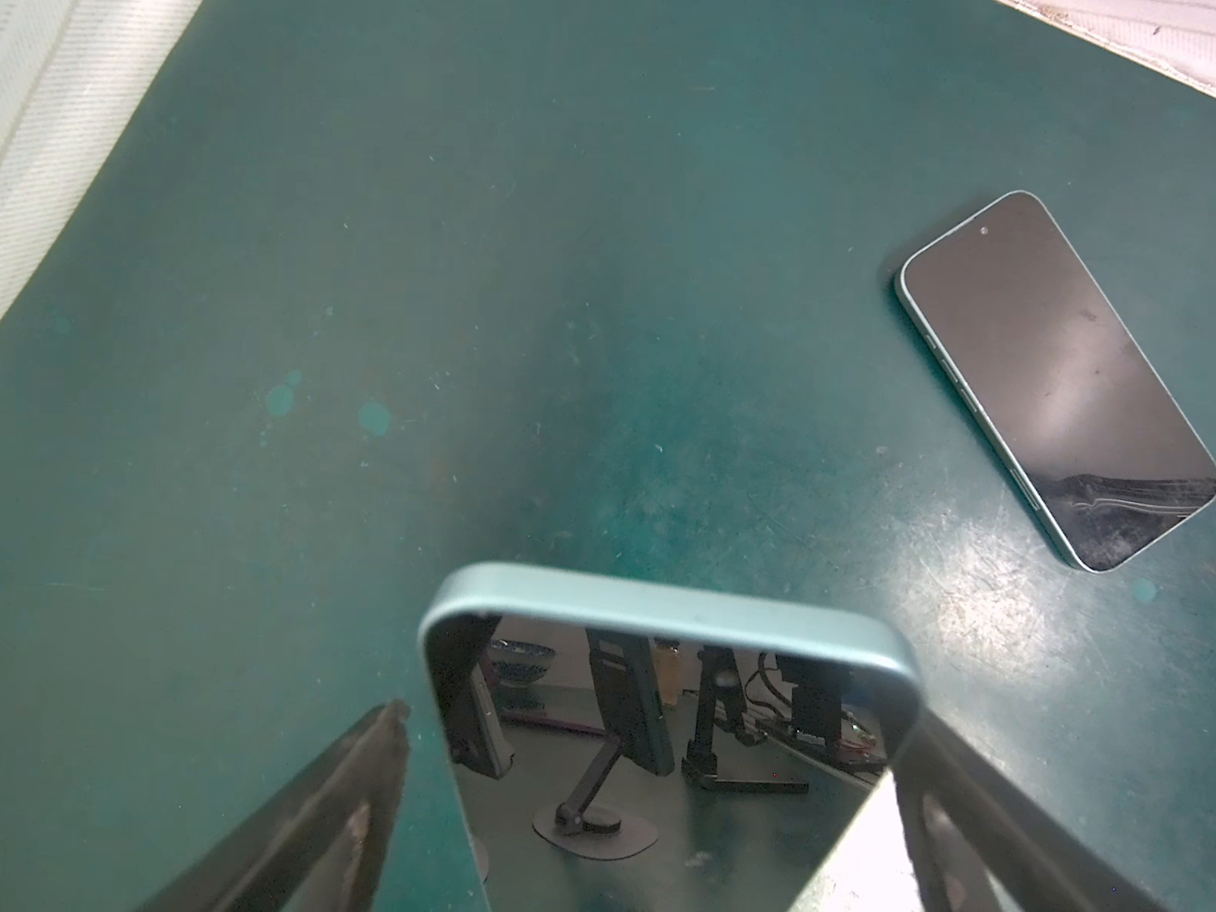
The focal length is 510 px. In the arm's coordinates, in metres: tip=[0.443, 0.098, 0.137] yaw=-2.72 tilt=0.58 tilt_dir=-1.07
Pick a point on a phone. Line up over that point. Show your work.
Phone: pixel (668, 623)
Going straight down, the gripper lands at: (660, 607)
Offset right in the image ~ 0.005 m
Offset up in the image ~ 0.025 m (as if seen from straight overhead; perspective puts the point's pixel below the landing spot)
Image right, in the arm's axes = (cos(yaw), sin(yaw)) = (cos(-2.72), sin(-2.72)) = (-0.912, -0.409)
Image up, in the arm's axes = (-sin(yaw), cos(yaw)) = (0.409, -0.912)
Move = offset right * image right + offset up * image up = 0.005 * (-0.912, -0.409) + 0.025 * (0.409, -0.912) = (0.006, -0.025) m
New position = tip + move = (0.443, 0.098) + (0.006, -0.025) = (0.449, 0.073) m
Distance to move = sqrt(0.006**2 + (-0.025)**2) = 0.026 m
Lined up before the move (within 0.02 m)? 0.026 >= 0.02, so no
